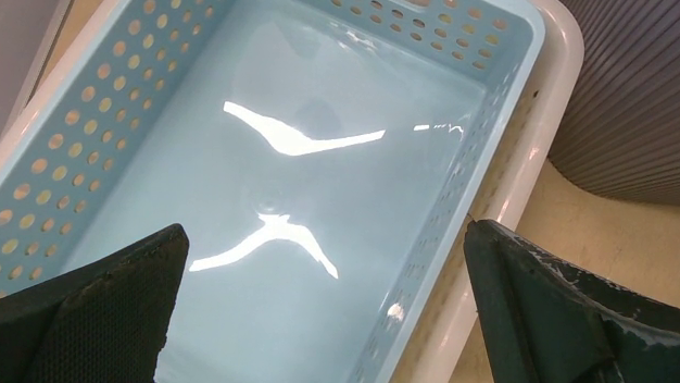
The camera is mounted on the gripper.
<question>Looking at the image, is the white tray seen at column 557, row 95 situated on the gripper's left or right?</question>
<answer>right</answer>
